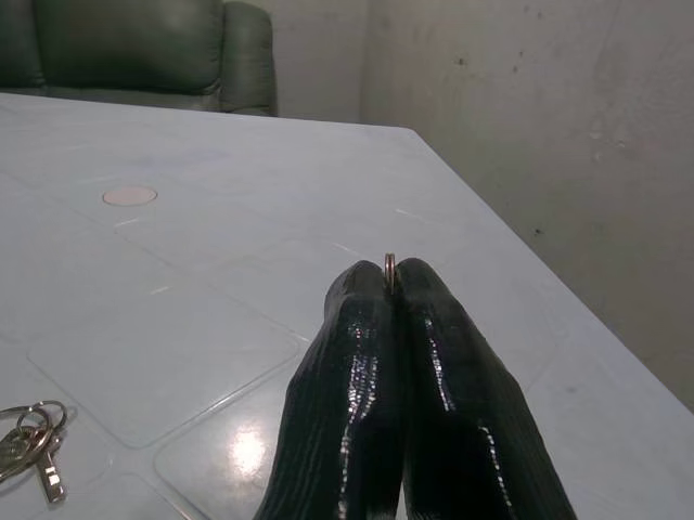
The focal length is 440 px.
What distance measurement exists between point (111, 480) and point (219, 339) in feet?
0.31

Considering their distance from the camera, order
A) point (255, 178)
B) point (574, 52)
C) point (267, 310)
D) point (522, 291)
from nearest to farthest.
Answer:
point (267, 310)
point (522, 291)
point (255, 178)
point (574, 52)

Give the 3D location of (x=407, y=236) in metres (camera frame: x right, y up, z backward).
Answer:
(0.057, 0.019, -0.414)

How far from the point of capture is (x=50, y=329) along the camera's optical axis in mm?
260

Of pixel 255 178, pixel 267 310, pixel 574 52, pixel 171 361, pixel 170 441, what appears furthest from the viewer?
pixel 574 52

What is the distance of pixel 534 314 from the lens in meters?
0.32

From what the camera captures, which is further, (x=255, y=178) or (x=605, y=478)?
(x=255, y=178)

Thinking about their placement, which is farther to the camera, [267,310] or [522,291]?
[522,291]

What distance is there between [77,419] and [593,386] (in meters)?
0.28

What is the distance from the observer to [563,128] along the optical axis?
0.62m

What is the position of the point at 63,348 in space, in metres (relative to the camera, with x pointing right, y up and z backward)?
(-0.158, -0.051, -0.247)

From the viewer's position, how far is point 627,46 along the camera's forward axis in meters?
0.52

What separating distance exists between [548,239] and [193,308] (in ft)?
1.77

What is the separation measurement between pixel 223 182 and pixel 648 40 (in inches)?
19.66

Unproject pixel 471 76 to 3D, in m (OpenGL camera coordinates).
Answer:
(0.241, 0.348, -0.849)

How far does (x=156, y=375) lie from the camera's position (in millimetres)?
237

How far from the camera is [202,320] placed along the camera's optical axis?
0.923 feet

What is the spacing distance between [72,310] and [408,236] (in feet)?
0.89

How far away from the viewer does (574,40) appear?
1.991 feet

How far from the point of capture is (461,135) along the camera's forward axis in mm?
881

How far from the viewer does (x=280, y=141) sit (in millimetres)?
767

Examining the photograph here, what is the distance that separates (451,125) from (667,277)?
0.56 metres

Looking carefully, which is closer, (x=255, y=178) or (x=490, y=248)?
(x=490, y=248)
